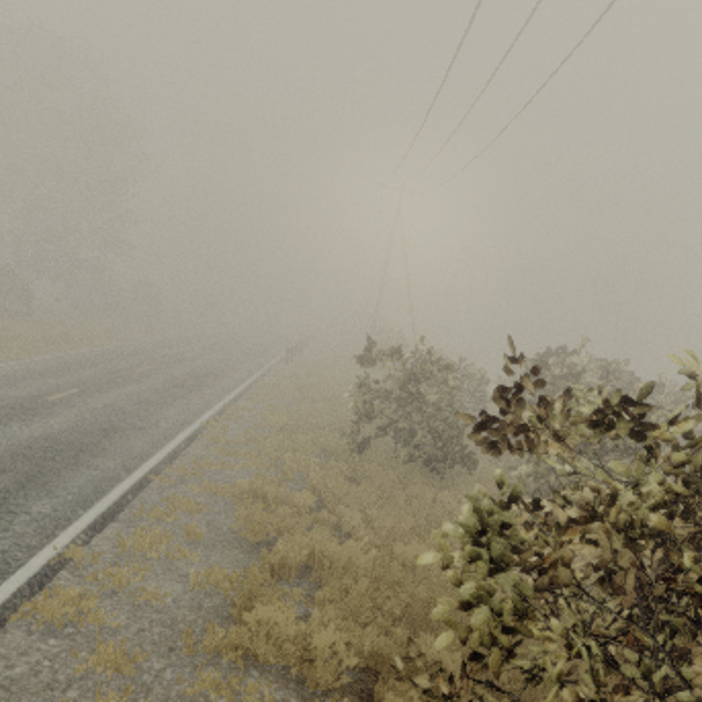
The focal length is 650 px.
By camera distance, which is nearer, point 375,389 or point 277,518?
point 277,518

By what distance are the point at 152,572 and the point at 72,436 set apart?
19.9 ft

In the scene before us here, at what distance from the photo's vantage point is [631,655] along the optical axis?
4493 mm

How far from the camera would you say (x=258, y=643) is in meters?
6.67

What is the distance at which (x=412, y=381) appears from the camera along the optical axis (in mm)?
15776

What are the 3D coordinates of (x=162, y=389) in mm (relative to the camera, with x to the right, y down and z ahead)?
(-5769, 1234, 20783)

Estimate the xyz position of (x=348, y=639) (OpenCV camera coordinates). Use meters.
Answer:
(0.00, 3.07, 6.96)

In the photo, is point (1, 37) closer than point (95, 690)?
No

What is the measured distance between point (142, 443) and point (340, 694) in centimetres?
891

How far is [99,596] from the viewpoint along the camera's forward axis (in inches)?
300

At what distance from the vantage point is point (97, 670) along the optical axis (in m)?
6.12

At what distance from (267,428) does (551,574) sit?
1445 cm

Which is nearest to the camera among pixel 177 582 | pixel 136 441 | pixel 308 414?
pixel 177 582

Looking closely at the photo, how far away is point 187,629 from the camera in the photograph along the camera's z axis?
685 cm

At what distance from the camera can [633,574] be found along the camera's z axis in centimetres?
412

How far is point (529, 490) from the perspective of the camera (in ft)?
41.0

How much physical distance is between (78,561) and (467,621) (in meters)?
4.89

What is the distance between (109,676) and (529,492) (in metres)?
8.29

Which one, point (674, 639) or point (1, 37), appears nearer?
point (674, 639)

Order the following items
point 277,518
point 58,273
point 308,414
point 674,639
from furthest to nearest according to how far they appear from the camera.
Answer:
point 58,273 > point 308,414 > point 277,518 > point 674,639

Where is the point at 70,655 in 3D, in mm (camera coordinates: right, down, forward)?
(-2614, 2878, 6363)

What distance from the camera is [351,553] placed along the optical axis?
8.58 metres

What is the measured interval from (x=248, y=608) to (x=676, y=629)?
4.53 metres
